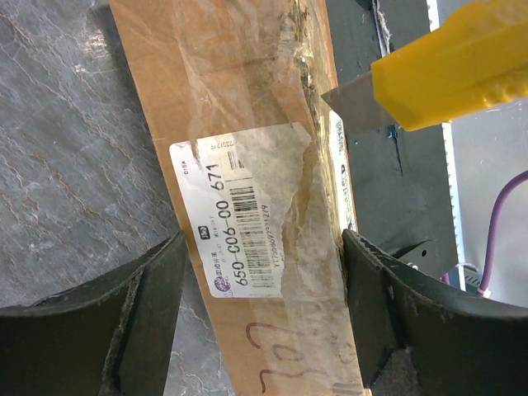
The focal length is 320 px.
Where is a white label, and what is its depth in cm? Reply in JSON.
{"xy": [228, 206], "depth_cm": 13.5}
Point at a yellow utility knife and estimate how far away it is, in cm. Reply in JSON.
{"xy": [466, 68], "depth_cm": 8.4}
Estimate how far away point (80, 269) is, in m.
0.180
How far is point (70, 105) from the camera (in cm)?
16.4
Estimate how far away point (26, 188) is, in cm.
16.3
